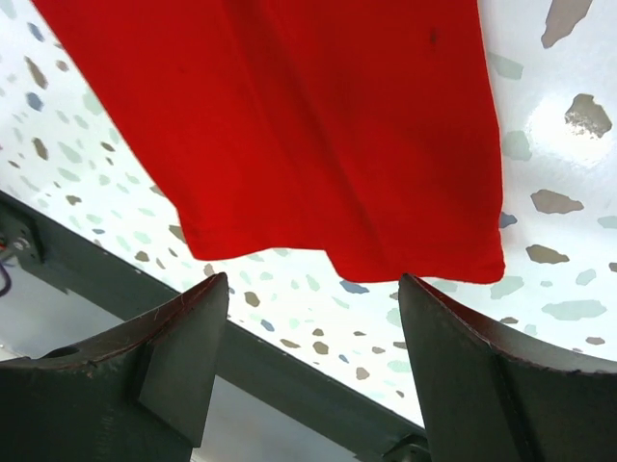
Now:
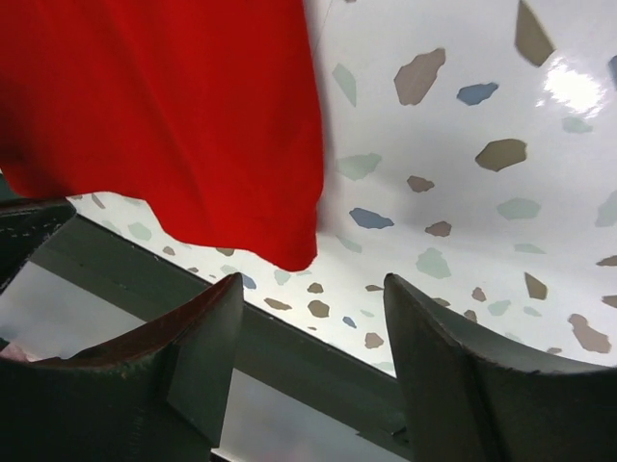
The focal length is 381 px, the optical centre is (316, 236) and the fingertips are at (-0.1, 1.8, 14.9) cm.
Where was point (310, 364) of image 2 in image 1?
[315, 392]
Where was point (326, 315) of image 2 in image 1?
[326, 353]
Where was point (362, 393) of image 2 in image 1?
[356, 418]
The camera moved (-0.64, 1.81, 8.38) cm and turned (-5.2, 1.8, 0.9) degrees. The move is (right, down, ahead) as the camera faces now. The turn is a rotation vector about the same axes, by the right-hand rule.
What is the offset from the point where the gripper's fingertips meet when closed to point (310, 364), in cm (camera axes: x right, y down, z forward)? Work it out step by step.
Match in image 1: (315, 392)
Lens distortion: small, but the parallax is too slight for a reliable depth
Estimated depth ≈ 29.1 cm
Right of the camera = (x - centre x) * depth / focal length = (310 - 316) * 29.1 / 381 = -0.5 cm
Down from the camera = (y - centre y) * depth / focal length = (364 - 236) * 29.1 / 381 = 9.8 cm
From the fingertips = (right, down, depth) - fingertips = (-0.5, 9.8, 29.1) - (-0.1, 1.8, 14.9) = (-0.4, 8.0, 14.2) cm
If I closed now, would that point be between the fingertips? no
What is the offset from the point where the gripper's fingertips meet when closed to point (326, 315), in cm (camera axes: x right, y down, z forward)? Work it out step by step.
Match in image 1: (326, 353)
Lens distortion: small, but the parallax is too slight for a reliable depth
Estimated depth ≈ 24.1 cm
Right of the camera = (x - centre x) * depth / focal length = (326 - 316) * 24.1 / 381 = 0.6 cm
Down from the camera = (y - centre y) * depth / focal length = (315 - 236) * 24.1 / 381 = 5.0 cm
From the fingertips = (right, down, depth) - fingertips = (0.6, 5.0, 24.1) - (-0.1, 1.8, 14.9) = (0.7, 3.2, 9.2) cm
If I closed now, would that point be between the fingertips? no
